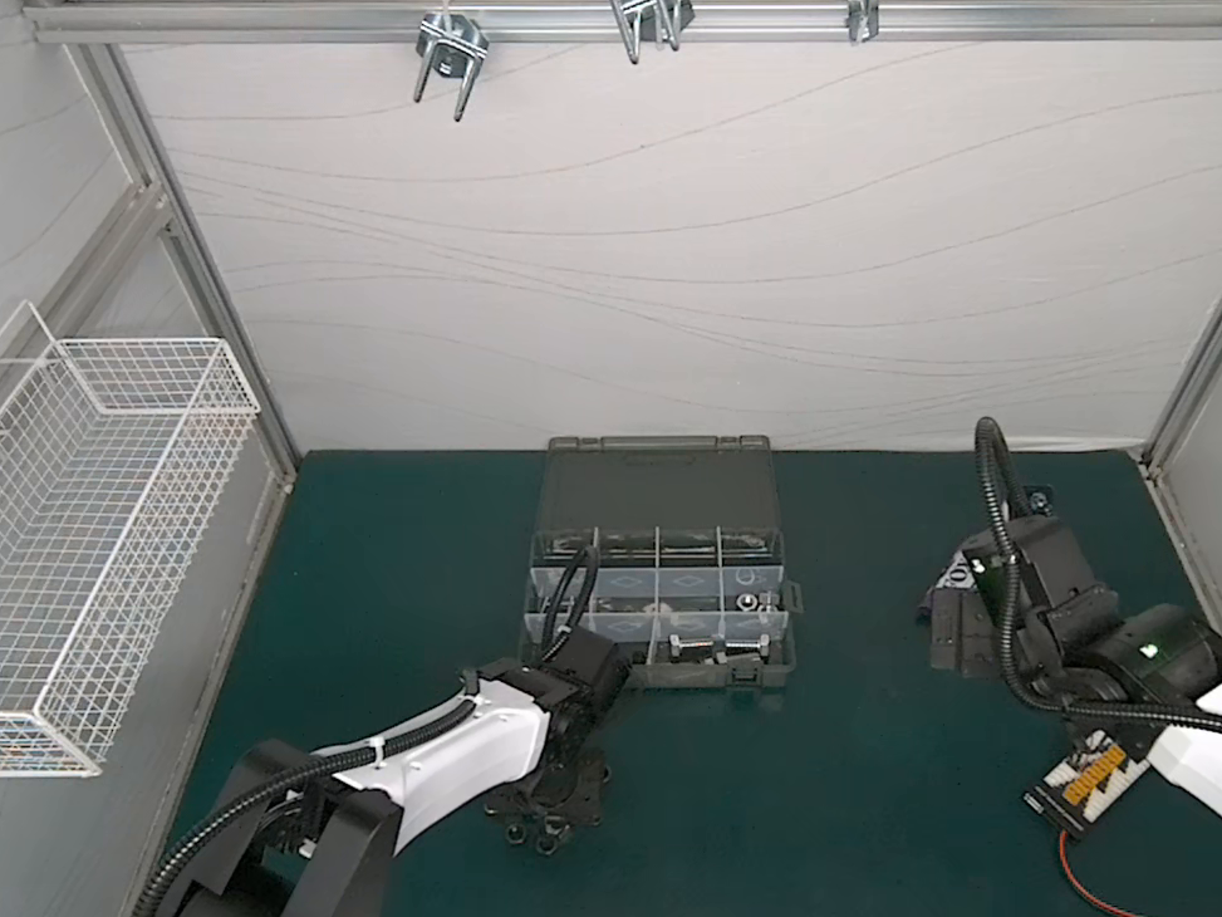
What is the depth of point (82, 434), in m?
0.808
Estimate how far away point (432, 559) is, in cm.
109.0
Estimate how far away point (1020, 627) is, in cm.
58.0
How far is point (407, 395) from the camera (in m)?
1.194
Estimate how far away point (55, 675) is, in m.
0.560
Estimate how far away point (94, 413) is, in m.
0.824
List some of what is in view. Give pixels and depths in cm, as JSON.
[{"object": "white wire basket", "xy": [0, 612], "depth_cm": 69.5}]
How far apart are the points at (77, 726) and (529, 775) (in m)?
0.289
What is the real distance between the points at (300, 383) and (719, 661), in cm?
65.0
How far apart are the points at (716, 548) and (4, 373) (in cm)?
69.2
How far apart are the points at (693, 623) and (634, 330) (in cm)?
36.3
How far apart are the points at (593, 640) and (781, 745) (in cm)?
34.3
